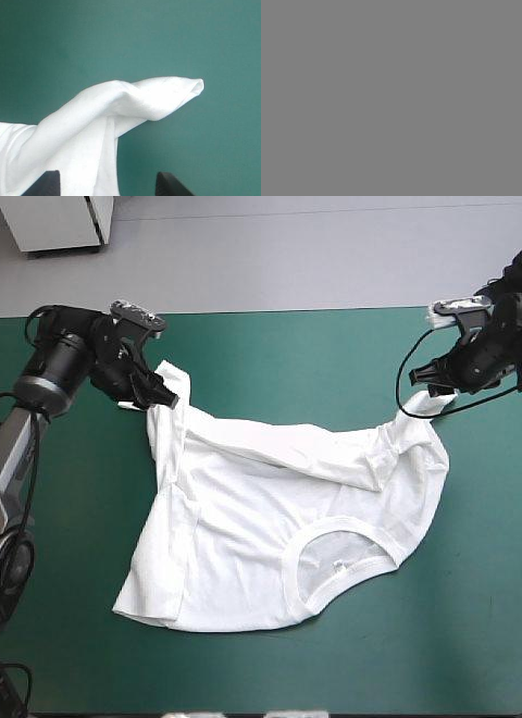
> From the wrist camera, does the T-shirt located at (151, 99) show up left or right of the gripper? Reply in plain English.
My answer: right.
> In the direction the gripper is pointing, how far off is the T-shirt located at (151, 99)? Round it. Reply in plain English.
11 cm from the fingertips.
